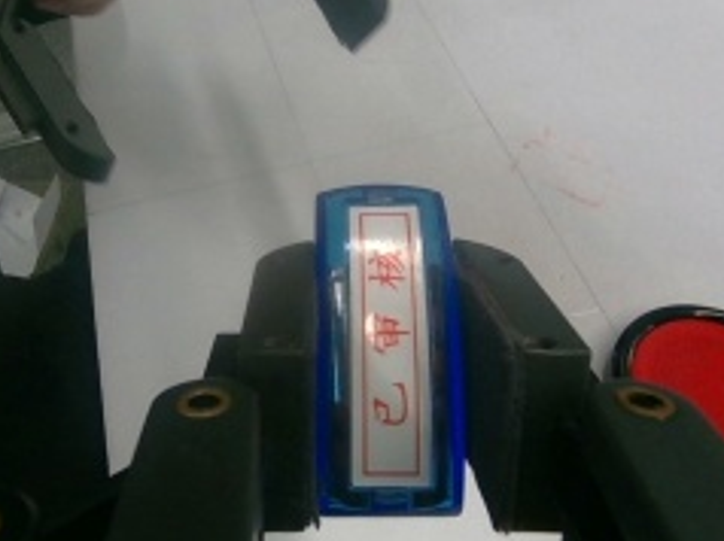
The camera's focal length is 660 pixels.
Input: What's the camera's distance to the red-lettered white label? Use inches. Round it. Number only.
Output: 4
